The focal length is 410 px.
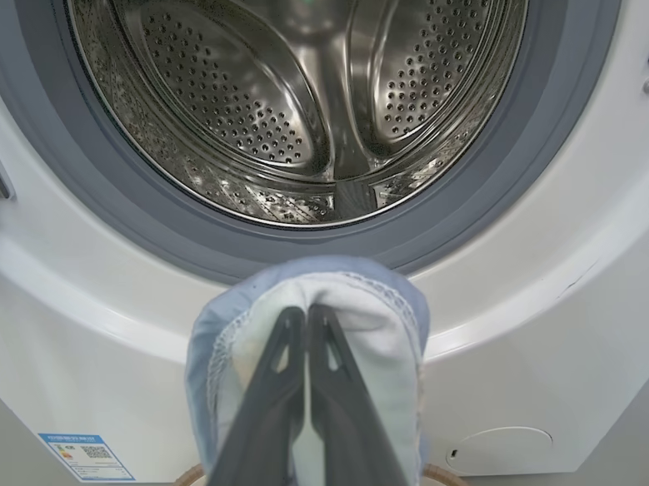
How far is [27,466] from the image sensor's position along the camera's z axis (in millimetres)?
489

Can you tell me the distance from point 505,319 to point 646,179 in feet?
0.418

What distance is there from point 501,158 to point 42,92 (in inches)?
10.25

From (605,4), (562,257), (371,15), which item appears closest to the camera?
(605,4)

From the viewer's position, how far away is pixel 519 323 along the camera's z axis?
30.2cm

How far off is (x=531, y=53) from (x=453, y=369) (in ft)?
0.778

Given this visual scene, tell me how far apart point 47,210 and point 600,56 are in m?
0.331

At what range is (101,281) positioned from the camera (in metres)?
0.295

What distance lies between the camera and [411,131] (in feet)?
1.892

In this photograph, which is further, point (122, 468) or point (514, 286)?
point (122, 468)

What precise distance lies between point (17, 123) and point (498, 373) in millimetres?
378

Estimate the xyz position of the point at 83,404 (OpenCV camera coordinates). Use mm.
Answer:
(-214, 145, 358)

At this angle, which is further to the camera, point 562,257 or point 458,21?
point 458,21

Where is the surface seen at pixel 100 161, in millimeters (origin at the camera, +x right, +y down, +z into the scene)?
(-136, -49, 247)

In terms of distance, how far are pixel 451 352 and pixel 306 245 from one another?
14.1 cm

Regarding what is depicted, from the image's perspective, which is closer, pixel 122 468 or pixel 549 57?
pixel 549 57

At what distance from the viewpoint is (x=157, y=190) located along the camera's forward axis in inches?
11.42

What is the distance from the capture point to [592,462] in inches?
18.77

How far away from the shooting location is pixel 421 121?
56.8 centimetres

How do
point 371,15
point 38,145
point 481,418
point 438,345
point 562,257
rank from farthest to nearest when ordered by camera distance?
point 371,15
point 481,418
point 438,345
point 562,257
point 38,145

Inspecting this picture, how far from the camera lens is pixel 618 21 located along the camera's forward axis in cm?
20.1

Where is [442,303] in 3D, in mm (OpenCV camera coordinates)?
(90, 46, 314)

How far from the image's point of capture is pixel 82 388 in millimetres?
342
